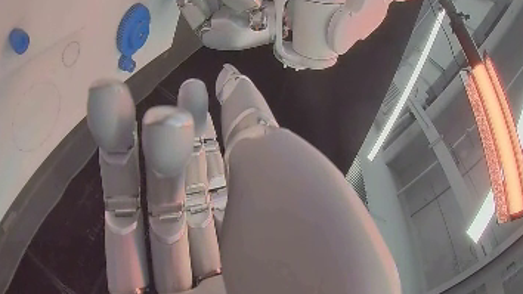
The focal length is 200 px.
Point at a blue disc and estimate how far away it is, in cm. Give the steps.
Position in the image: (133, 33)
Opposite edges: (130, 55), (136, 4)
Span in pixels = sqrt((136 - 130)^2 + (55 - 4)^2) = 51 px
Actual span ≈ 5.7 cm
Depth = focal length * actual span / span in pixels = 200 * 5.7 / 51 = 22.4 cm
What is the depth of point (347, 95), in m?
1.187
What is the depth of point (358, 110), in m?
1.217
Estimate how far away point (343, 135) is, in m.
1.281
